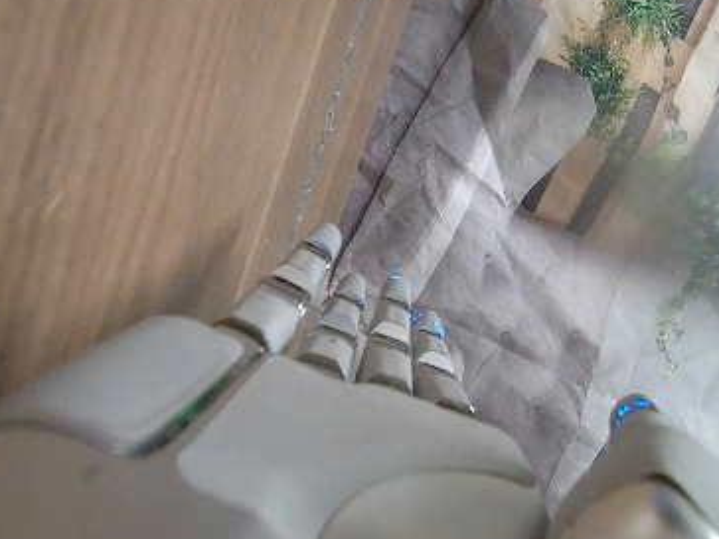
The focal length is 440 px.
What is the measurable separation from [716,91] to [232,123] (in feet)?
2.063

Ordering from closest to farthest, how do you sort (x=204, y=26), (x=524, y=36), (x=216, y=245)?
(x=204, y=26) < (x=216, y=245) < (x=524, y=36)

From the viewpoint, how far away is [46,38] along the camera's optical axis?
85 mm

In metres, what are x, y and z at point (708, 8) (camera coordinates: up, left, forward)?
(0.305, -0.440, 0.503)

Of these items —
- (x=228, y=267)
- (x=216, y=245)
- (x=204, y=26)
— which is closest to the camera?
(x=204, y=26)

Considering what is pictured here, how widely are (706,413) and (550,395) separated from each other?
246mm

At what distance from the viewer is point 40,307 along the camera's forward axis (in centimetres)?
10.7

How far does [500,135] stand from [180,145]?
51.0 centimetres

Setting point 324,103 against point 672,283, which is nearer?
point 324,103

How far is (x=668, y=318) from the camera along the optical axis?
1.899ft

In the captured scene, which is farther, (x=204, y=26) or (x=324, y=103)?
(x=324, y=103)

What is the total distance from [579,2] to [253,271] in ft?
1.671

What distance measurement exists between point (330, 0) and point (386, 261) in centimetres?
37.4

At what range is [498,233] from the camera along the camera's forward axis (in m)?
0.576

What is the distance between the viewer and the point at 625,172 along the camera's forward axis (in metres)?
0.531

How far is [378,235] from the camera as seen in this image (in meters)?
0.579

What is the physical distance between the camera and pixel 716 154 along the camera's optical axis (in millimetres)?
514

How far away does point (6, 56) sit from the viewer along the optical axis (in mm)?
80

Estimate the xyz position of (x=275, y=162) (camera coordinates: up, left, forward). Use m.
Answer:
(0.050, 0.040, 0.233)

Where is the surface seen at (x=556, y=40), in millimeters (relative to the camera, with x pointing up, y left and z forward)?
(260, -242, 516)

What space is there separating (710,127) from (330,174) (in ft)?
1.634

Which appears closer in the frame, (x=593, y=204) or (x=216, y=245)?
(x=216, y=245)

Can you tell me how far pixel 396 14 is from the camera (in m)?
0.454
